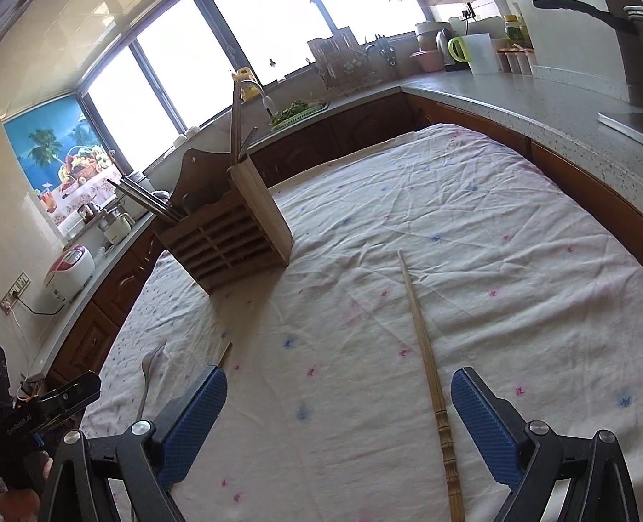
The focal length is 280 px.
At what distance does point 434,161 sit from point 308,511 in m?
0.45

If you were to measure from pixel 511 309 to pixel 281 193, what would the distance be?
48.8 centimetres

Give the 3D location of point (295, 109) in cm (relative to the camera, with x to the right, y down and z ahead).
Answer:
(-13.8, -78.2, 130.3)

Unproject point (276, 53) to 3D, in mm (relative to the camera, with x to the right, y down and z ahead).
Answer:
(-322, -1407, 1523)

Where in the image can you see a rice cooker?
[69, 271]

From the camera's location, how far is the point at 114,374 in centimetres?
35.9

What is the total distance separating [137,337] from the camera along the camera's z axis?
16.15 inches

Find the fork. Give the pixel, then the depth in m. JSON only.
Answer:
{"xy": [147, 377], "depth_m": 0.300}

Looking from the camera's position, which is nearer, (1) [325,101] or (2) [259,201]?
(2) [259,201]

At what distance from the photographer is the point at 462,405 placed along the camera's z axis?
9.1cm

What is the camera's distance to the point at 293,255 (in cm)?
36.4

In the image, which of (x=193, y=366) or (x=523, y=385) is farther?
(x=193, y=366)

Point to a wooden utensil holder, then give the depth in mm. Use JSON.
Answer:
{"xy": [235, 239], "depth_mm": 334}

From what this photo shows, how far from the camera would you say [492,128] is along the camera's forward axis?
416 millimetres

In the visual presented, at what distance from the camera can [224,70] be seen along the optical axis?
5.301ft

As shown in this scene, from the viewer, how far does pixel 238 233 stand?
329mm

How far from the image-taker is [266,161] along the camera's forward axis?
51.28 inches

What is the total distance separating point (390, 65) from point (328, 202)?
1.35 metres

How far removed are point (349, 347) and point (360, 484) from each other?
0.11 metres

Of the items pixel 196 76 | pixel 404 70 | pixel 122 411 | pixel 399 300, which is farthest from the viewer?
pixel 196 76

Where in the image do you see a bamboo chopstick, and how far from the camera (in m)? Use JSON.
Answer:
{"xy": [434, 386], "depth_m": 0.156}
